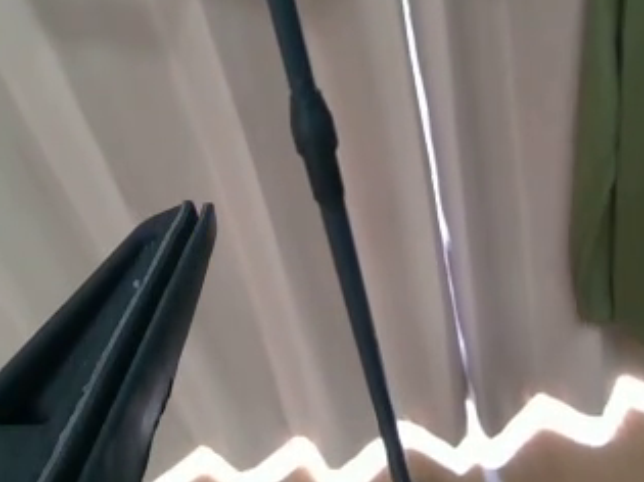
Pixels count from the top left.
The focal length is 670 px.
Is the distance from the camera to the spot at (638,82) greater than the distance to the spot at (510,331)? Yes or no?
no
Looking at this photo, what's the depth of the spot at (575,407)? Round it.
around 46 inches
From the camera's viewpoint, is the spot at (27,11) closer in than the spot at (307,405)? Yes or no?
yes
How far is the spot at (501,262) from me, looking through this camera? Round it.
around 38 inches
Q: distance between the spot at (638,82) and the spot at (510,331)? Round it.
around 18 inches
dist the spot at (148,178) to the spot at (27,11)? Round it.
around 9 inches
